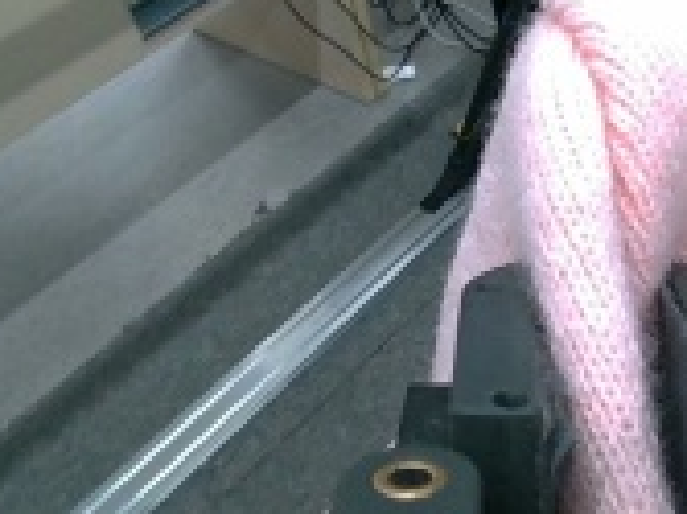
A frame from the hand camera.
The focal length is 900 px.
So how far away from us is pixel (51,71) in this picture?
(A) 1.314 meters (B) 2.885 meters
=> A
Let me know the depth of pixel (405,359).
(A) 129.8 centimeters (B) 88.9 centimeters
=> A
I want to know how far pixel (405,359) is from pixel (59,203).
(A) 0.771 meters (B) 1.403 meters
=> A
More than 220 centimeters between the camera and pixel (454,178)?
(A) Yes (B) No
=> B
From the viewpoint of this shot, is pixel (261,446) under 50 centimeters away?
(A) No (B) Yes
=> A
